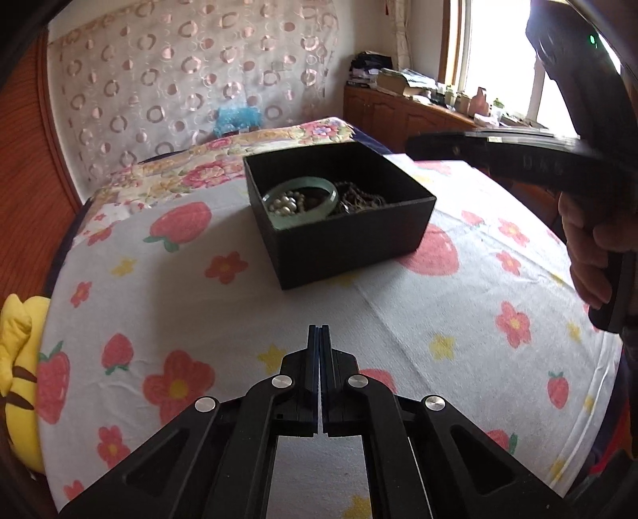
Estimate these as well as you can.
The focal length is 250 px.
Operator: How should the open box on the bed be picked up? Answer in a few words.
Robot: Keep it level to avoid spills
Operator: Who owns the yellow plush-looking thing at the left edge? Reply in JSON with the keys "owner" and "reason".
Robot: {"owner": null, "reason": "The photo doesn't show who it belongs to."}
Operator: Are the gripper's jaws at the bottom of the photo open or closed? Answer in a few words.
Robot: Closed, or very nearly
Operator: Of the black box at 351,236 and the spot at 482,164, which is a longer way from the camera?
Robot: The black box at 351,236.
